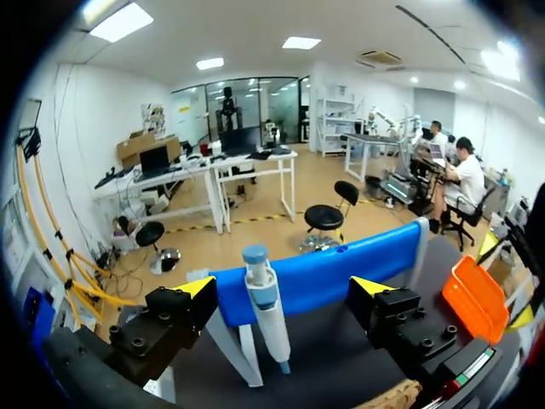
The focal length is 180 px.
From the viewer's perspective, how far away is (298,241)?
172.8 centimetres

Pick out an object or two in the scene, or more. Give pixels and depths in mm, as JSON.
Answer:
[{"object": "pipette", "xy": [263, 311], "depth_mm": 130}]

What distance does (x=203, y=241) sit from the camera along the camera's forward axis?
1.77 meters

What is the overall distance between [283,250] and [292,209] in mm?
483

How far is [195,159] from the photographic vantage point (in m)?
1.44

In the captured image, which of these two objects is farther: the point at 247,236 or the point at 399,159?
the point at 399,159

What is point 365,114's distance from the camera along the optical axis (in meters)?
4.07

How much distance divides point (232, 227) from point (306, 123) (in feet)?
15.34

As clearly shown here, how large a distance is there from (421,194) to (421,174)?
732 millimetres

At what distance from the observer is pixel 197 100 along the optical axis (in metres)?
4.20

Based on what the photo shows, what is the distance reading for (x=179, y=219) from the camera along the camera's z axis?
213.4cm

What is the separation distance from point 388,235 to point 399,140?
8.878ft

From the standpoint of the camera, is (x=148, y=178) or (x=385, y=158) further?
(x=385, y=158)

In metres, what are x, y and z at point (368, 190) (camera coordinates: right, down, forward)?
(1.247, -0.322, 2.359)

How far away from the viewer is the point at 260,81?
4356 mm

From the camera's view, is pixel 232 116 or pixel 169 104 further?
pixel 169 104

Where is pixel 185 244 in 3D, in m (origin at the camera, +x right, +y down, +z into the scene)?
(-1.022, 0.342, 1.724)

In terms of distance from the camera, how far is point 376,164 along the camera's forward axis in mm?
3771
